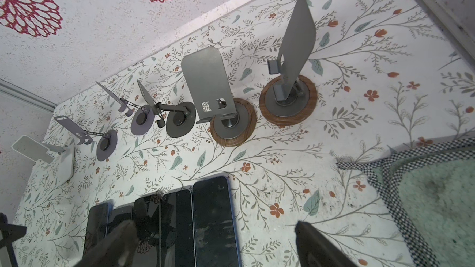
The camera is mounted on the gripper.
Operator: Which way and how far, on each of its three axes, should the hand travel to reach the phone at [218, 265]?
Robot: Right 0.1 inches, down 7.8 inches, forward 3.7 inches.
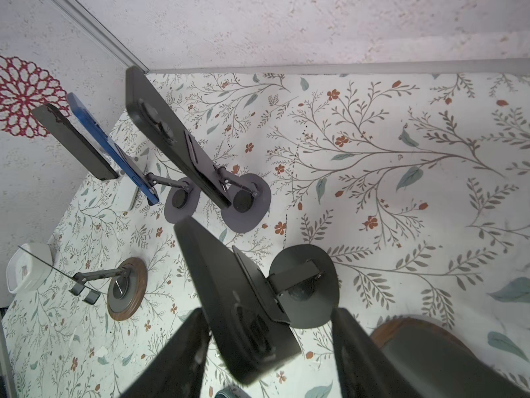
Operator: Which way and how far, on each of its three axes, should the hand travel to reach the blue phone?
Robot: Left 7.7 inches, up 2.3 inches, forward 6.7 inches.
